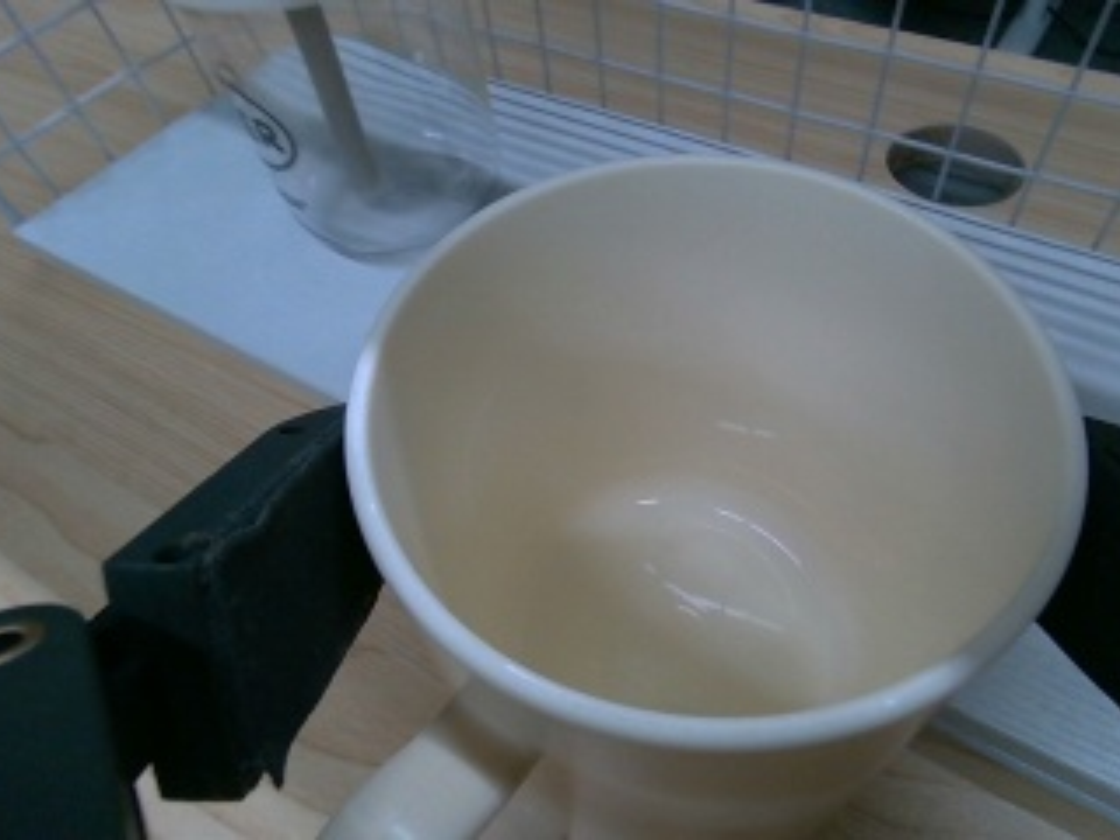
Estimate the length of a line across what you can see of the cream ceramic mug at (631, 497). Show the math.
Real size: about 7.4 cm
Edge pixels: (355, 497), (1079, 497)
Size in the image = 1079 - 355 = 724 px
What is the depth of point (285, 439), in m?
0.085
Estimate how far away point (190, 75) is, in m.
0.348
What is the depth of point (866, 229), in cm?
10.5
